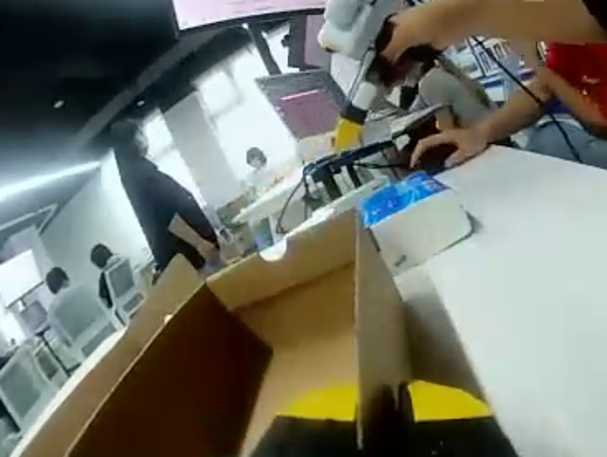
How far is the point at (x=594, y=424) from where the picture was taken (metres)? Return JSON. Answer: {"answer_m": 0.087}
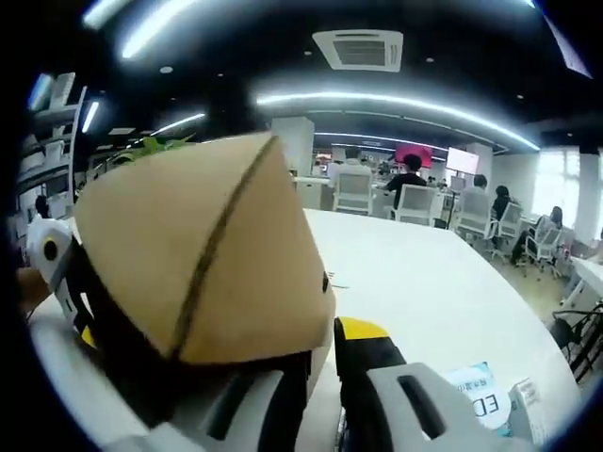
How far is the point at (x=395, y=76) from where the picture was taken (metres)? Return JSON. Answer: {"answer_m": 2.131}
